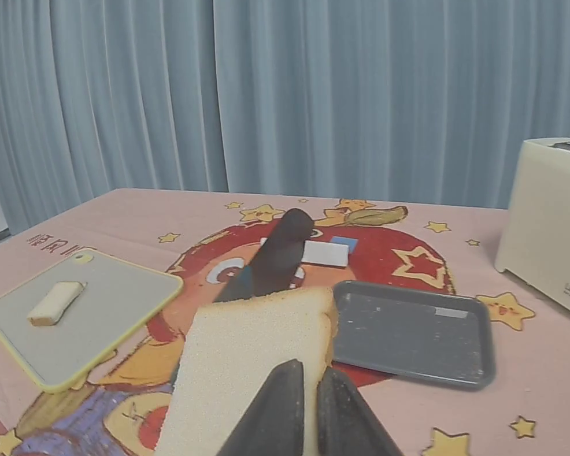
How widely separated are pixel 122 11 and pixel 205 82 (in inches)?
25.34

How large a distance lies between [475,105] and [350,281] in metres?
0.858

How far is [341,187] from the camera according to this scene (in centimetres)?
110.1

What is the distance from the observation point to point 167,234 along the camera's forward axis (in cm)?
50.2

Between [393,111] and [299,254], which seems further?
[393,111]

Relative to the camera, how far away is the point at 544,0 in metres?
0.576

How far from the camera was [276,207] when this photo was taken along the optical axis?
1.890 feet

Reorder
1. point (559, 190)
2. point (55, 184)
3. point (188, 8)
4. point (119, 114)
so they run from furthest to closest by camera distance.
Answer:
point (55, 184) → point (119, 114) → point (188, 8) → point (559, 190)

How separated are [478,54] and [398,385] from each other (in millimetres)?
994

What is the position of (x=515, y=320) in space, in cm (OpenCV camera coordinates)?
(22.1, 9.3, 23.8)

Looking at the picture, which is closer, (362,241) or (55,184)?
(362,241)

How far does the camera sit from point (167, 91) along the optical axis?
46.18 inches

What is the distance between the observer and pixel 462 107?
823mm

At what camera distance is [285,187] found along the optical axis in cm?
117.6

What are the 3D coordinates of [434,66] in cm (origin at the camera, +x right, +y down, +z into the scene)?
(46.3, -50.9, 80.2)

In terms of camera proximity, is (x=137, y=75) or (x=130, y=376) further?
(x=137, y=75)

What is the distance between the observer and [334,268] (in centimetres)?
36.5

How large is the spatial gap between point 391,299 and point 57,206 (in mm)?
2448

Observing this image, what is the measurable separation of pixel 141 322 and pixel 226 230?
22.5 centimetres

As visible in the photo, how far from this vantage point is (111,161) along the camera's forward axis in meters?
1.545

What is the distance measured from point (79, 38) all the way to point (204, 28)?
0.893 meters

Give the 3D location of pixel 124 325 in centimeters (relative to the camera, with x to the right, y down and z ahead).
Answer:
(-16.9, 10.2, 29.3)

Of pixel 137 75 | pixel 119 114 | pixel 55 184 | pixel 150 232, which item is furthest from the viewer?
pixel 55 184
